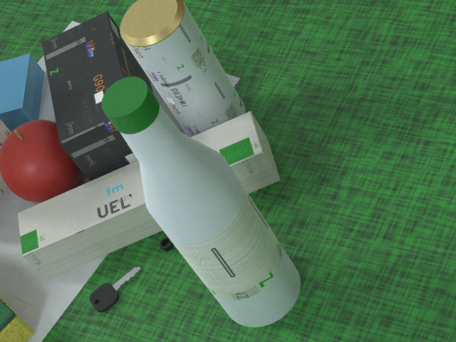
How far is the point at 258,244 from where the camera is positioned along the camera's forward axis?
79.5cm

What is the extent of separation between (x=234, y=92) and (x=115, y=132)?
0.102 meters

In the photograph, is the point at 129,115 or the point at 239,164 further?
the point at 239,164

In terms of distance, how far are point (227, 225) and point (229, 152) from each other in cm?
15.0

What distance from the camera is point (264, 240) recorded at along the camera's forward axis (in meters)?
0.802

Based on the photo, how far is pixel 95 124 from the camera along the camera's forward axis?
3.011 ft

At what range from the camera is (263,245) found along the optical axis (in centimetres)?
80.1

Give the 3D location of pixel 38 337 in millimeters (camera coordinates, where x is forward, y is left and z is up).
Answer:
(922, 146, -129)

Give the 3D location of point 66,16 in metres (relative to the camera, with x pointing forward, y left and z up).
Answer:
(1.140, 0.154, 0.148)

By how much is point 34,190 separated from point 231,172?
0.841 feet

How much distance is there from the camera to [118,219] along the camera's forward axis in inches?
36.03

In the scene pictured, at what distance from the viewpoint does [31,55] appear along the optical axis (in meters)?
1.085

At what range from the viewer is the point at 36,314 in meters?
0.936

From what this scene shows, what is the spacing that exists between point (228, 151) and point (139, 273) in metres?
0.118

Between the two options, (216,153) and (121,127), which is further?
(216,153)

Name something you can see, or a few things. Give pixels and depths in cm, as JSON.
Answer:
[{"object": "bottle", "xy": [204, 210], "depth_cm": 74.5}, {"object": "box", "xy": [121, 206], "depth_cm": 91.4}]

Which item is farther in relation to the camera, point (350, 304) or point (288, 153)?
point (288, 153)

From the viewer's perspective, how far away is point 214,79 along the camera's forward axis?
0.920m
